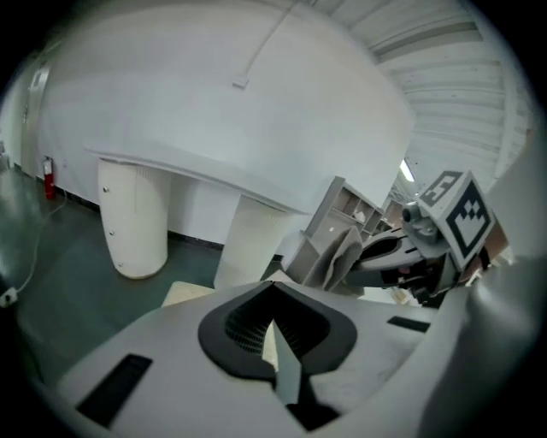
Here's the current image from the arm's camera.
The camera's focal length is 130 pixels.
checking depth order, pixel column 388, row 191 or pixel column 225, row 157 nearer the camera? Format: JSON
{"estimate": "pixel column 225, row 157"}
What's the range from the camera to pixel column 203, row 116 in metres? Format: JSON
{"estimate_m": 0.665}
Can you tell how far pixel column 372, row 167 is from the camera in metres? Format: JSON
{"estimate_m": 1.118}
Which would the camera see as farther away: pixel column 307, row 247 or pixel column 281, row 263? Format: JSON
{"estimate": "pixel column 281, row 263"}
